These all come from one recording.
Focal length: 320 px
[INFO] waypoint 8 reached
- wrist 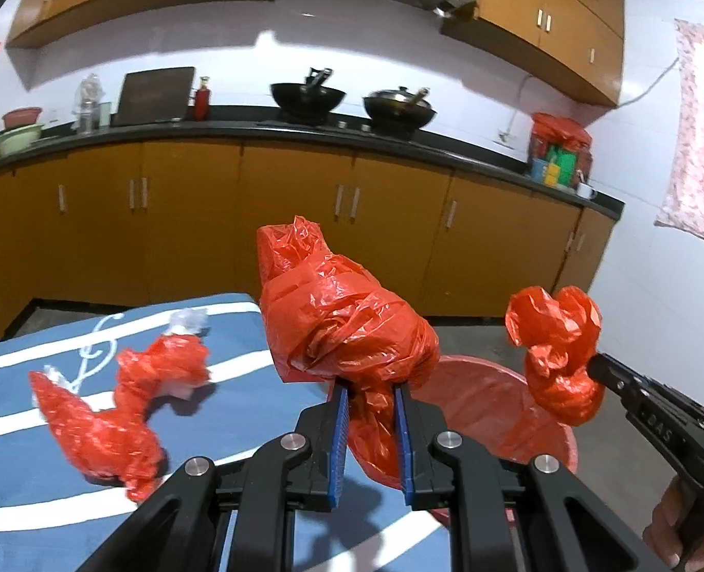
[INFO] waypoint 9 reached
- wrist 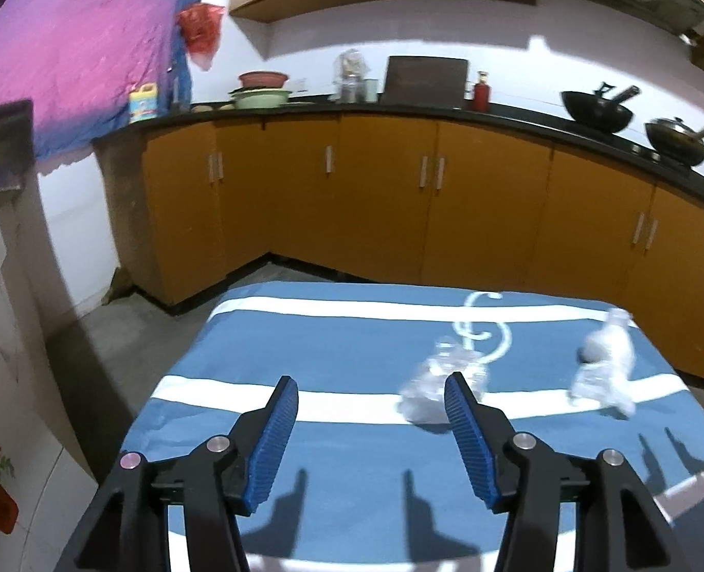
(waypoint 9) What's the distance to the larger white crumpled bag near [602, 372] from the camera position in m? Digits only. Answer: 0.214
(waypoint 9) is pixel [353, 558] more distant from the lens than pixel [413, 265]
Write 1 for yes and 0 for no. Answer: 0
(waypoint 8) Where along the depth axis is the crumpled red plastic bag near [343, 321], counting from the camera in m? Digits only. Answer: 0.104
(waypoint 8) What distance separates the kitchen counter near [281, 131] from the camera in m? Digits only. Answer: 0.923
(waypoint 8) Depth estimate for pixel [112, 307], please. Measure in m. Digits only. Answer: 1.133
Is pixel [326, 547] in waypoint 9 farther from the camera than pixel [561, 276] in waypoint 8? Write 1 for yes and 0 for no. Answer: 0
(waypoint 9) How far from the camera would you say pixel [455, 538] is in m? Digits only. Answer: 0.132
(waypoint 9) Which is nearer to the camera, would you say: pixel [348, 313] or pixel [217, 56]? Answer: pixel [348, 313]
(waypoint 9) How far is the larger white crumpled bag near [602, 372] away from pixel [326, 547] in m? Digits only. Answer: 0.266
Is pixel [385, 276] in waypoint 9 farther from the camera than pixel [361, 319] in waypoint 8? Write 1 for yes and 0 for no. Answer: 1
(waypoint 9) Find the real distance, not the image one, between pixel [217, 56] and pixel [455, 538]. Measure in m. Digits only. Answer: 2.132
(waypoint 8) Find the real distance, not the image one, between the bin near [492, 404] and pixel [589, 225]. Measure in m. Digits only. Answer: 1.418
